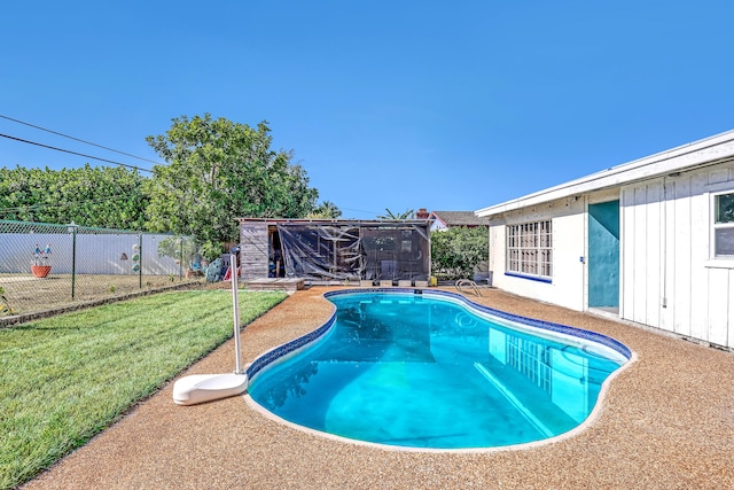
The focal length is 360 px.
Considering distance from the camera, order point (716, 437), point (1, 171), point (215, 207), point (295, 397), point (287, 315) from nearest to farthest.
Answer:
point (716, 437) < point (295, 397) < point (287, 315) < point (215, 207) < point (1, 171)

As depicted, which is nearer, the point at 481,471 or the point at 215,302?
the point at 481,471

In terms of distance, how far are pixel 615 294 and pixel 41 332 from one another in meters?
10.6

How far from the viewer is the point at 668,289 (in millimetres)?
5645

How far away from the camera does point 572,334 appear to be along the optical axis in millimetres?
6152

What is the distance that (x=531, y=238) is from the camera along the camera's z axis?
10094 millimetres

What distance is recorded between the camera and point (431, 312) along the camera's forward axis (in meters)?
9.70

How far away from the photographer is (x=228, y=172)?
1548cm

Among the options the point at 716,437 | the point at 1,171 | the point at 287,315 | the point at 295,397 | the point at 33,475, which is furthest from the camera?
the point at 1,171

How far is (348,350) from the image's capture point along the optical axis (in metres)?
6.51

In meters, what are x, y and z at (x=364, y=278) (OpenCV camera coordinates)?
(-0.10, 1.21, 13.16)

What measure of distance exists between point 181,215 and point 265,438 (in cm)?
1404

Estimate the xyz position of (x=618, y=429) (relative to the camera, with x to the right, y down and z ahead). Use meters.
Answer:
(1.96, 1.44, 2.80)

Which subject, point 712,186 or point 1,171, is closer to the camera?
point 712,186

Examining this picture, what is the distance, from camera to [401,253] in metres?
12.9

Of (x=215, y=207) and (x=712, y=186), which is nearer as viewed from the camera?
(x=712, y=186)

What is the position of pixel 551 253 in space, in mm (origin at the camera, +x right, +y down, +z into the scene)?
(4606, 201, 9023)

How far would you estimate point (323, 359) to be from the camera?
19.4 ft

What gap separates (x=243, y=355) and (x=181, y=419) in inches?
66.2

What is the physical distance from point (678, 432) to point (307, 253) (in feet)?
37.6

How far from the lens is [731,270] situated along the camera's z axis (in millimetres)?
4719

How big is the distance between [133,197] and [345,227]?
13.6m

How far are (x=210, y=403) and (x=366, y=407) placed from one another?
1.78 m
